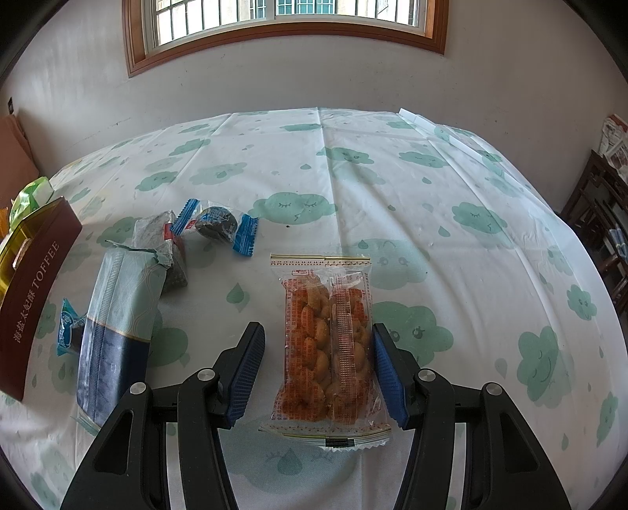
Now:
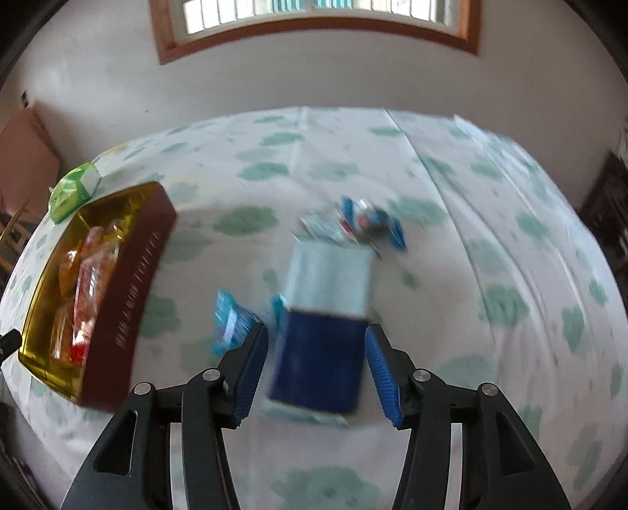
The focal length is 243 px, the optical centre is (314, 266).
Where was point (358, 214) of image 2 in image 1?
[192, 218]
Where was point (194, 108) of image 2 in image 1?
[159, 120]
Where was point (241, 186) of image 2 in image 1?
[133, 197]
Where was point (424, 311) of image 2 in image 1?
hidden
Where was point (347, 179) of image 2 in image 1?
[224, 180]
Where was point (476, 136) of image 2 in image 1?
[422, 126]
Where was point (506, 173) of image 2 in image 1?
[451, 161]
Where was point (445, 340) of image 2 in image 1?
[265, 384]
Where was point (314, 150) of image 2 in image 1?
[212, 154]
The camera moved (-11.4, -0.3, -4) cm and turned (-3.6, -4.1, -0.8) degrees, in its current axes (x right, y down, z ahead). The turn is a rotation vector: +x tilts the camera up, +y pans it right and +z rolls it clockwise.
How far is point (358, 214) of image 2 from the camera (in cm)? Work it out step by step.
In image 1: (192, 218)
Lens distortion: too large to triangulate
Estimated depth ≈ 20.3 cm
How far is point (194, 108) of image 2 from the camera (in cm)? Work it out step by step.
In image 1: (159, 120)
Lens distortion: too large to triangulate
Estimated depth ≈ 95.5 cm
